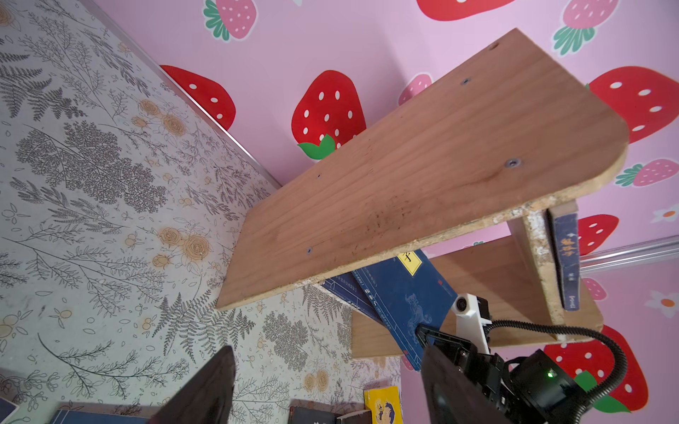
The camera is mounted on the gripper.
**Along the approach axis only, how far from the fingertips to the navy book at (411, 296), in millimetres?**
around 196 mm

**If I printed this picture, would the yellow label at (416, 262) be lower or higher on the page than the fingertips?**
higher

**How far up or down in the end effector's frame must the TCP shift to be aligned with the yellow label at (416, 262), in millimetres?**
125 mm down

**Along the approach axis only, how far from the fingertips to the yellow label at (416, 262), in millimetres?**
around 227 mm

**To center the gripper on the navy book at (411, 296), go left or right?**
right

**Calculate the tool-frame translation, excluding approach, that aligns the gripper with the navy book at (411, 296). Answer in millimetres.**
115 mm right, then 158 mm down

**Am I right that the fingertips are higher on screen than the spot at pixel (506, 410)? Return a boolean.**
true

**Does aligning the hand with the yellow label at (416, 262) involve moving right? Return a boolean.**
true

